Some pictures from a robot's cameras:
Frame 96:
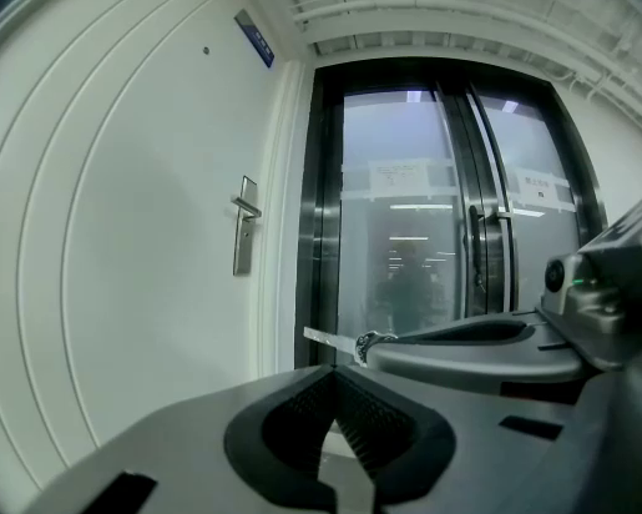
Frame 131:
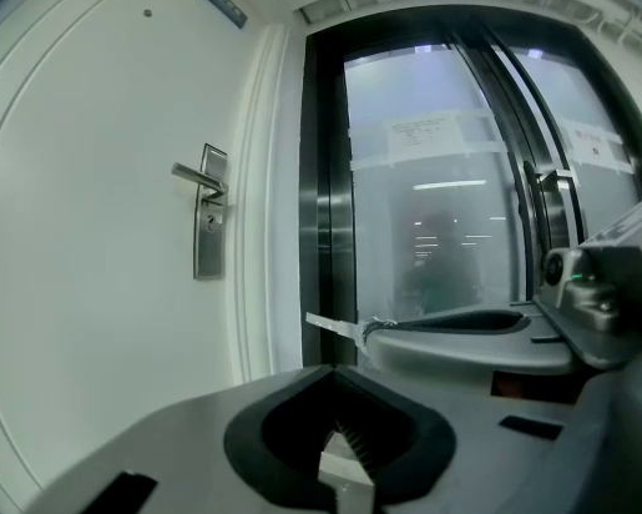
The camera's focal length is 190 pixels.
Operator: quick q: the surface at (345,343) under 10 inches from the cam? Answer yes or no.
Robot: No.
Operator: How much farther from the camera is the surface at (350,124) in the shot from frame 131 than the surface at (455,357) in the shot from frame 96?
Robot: 28.7 inches.
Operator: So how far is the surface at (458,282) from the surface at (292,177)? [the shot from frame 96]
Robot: 37.0 inches.
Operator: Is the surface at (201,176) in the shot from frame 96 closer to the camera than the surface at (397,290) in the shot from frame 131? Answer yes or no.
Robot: Yes.
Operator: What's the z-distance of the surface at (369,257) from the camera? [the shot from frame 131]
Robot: 28.3 inches.
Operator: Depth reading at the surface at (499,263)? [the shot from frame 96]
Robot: 27.2 inches.
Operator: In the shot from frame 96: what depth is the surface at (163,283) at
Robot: 13.6 inches.
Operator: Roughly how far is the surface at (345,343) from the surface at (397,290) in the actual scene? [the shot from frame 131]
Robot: 12.1 inches.
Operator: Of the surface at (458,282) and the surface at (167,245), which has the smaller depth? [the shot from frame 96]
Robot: The surface at (167,245).
